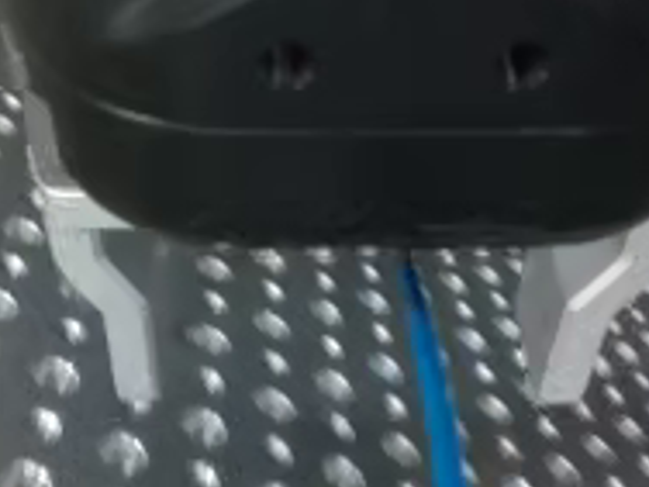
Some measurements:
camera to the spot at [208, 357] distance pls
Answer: 20.8 cm, roughly.
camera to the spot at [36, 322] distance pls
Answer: 19.1 cm, roughly.
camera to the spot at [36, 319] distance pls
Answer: 19.2 cm, roughly.
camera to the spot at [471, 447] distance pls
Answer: 22.6 cm, roughly.
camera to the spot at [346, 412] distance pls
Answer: 21.4 cm, roughly.
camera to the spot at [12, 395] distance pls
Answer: 17.2 cm, roughly.
